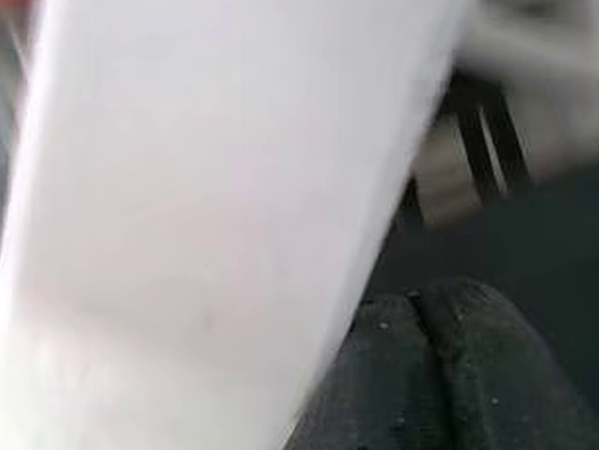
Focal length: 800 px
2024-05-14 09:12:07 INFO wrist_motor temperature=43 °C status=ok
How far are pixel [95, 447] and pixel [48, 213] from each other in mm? 29
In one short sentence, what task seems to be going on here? The task isn't clear, but the gripper seems to be moving close to something.
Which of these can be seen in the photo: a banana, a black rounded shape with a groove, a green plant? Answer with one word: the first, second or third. Second
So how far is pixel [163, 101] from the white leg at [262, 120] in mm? 10
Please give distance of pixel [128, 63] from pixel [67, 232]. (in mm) 20
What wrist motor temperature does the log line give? 43 °C
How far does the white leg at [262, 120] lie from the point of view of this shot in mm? 83
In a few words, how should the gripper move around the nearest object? Slowly, to avoid bumping it.
